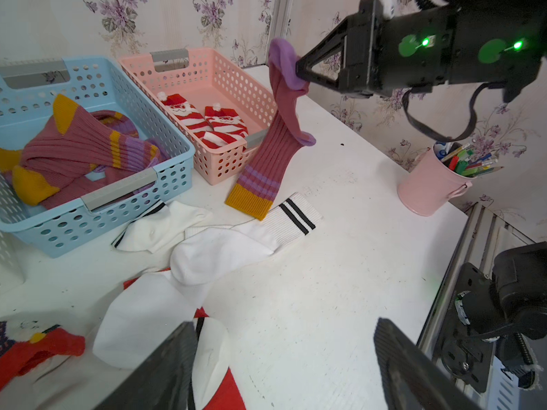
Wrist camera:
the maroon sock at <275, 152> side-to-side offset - Left by 0.7 inches
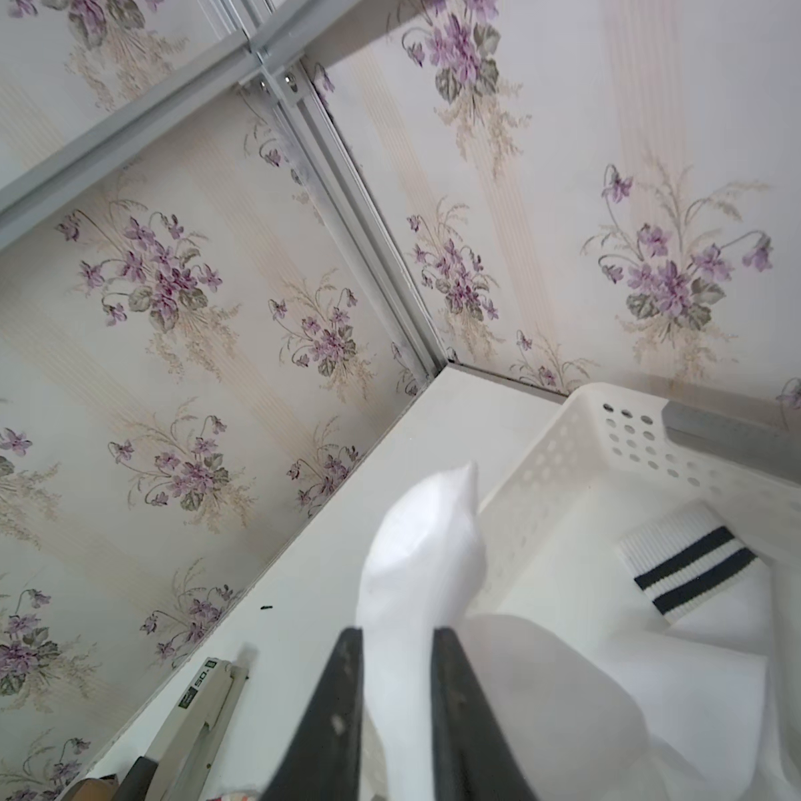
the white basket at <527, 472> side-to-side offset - Right by 4.1 inches
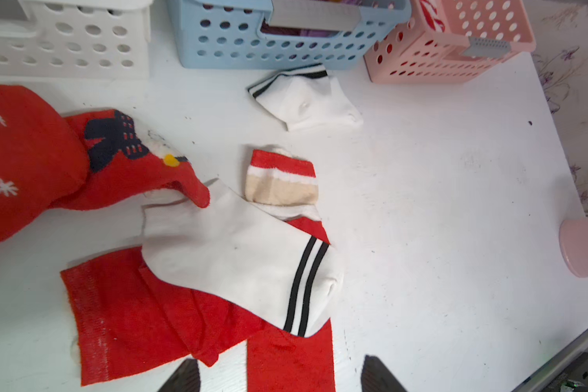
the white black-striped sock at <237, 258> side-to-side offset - Left by 1.4 inches
